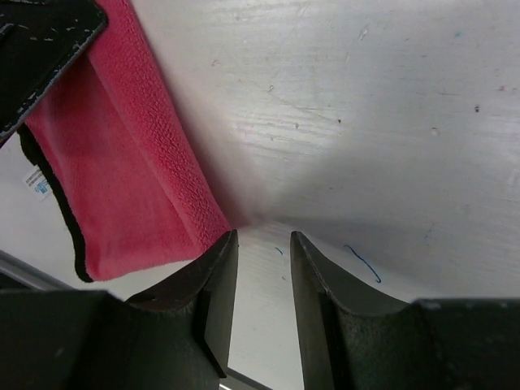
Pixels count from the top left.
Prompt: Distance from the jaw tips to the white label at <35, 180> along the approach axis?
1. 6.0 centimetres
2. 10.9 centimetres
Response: 2

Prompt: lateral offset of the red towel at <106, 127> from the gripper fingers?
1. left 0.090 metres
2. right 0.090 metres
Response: 1

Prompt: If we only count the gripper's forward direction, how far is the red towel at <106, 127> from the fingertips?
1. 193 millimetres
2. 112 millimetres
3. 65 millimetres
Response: 3

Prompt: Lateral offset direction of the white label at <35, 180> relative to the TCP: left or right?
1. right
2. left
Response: 2

